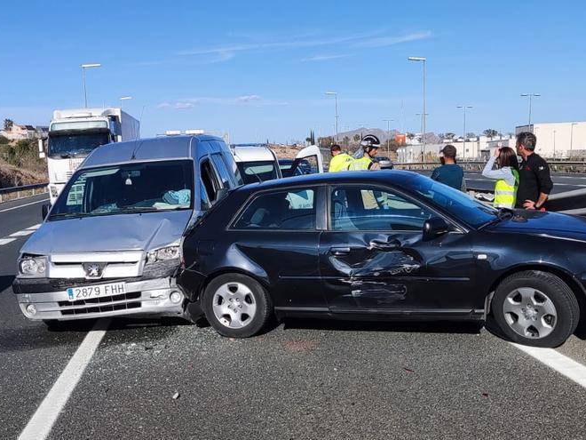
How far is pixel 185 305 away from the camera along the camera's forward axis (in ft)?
21.2

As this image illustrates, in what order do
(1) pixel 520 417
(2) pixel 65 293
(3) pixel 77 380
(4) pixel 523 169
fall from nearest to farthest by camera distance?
(1) pixel 520 417
(3) pixel 77 380
(2) pixel 65 293
(4) pixel 523 169

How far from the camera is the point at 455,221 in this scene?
19.2 ft

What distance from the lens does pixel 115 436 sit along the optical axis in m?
4.25

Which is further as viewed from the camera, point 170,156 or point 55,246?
point 170,156

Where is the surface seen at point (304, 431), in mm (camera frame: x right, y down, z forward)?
(67, 1277, 4207)

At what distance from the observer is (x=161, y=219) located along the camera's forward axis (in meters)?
7.03

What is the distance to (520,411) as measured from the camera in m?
4.38

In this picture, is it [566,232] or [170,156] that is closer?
[566,232]

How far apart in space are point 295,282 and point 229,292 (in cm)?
63

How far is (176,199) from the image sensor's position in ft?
25.6

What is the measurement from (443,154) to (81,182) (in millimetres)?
4794

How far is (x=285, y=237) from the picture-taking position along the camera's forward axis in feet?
20.3

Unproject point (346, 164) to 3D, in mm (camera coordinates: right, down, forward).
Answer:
(819, -841, 10649)

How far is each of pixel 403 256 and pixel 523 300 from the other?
100 cm

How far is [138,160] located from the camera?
8.33 meters

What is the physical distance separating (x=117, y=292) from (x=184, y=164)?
7.88 ft

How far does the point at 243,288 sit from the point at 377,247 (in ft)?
4.15

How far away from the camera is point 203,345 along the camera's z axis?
6.18 metres

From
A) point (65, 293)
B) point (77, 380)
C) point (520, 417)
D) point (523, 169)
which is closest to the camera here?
point (520, 417)

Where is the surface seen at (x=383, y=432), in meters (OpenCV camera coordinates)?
(0.54, 1.26, 4.16)

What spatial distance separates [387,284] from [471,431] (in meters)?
1.89

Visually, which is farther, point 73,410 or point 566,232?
point 566,232
